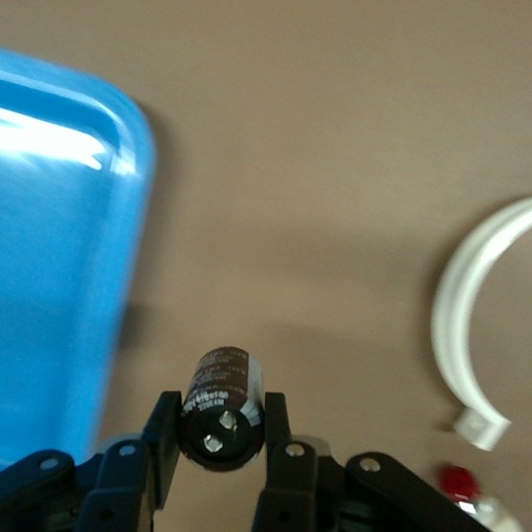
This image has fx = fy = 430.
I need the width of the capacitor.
Approximately 3 centimeters.
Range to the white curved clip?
Approximately 28 centimeters.
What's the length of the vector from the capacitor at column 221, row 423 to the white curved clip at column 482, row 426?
Approximately 22 centimeters.
